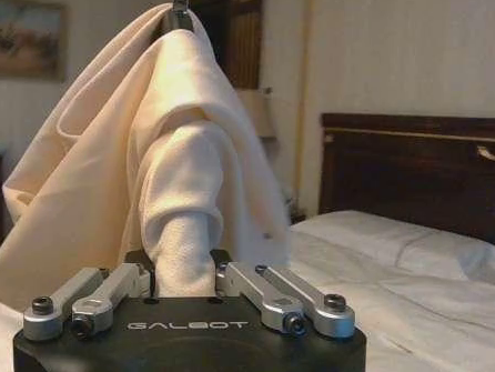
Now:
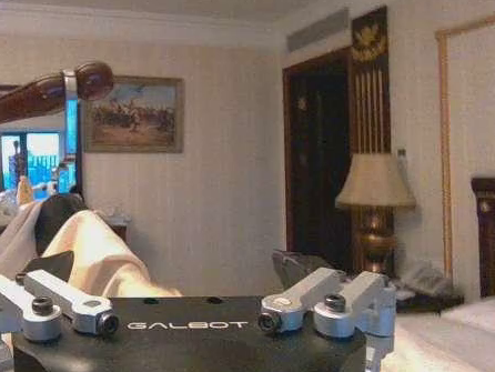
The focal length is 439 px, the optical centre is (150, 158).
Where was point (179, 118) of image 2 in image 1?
[62, 45]
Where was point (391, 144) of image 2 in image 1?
[259, 83]
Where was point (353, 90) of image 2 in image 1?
[231, 30]
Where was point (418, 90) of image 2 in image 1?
[286, 33]
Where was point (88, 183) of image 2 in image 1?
out of view
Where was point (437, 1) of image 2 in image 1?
out of view
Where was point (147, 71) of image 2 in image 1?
out of view
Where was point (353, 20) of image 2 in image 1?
out of view
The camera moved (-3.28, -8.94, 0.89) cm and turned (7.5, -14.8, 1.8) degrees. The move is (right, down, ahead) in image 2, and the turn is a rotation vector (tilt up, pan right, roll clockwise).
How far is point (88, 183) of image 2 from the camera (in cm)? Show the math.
Same point in image 1: out of view, so can't triangulate
Depth by eye: about 346.0 cm
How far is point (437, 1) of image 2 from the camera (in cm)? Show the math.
Same point in image 1: out of view, so can't triangulate
Depth by eye: about 246.3 cm
